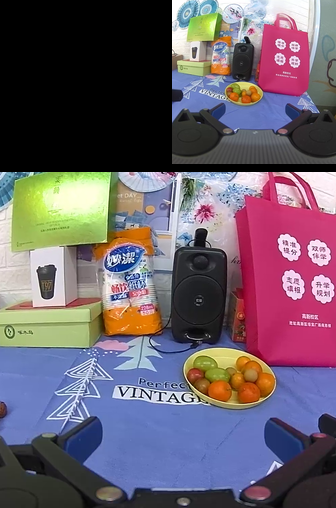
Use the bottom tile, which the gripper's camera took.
Say the depth of the yellow plate near x=241, y=404.
About 40.6 cm
Is the point at x=34, y=253 more distant from the camera than 40 cm?
Yes
distance from camera to the pink tote bag near x=295, y=283?
About 54.2 cm
Which object, the point at x=49, y=458 or the black speaker near x=198, y=294, has more distance to the camera?
The black speaker near x=198, y=294
Say the depth of the point at x=0, y=257.
About 64.4 cm
Along the viewing direction, how far away is the point at x=328, y=298?
About 54.2 cm
Is it the case that the point at x=6, y=235 is closer to the camera than the point at x=262, y=408?
No
What depth would a depth sensor at the camera report for the point at x=188, y=306?
About 59.3 cm
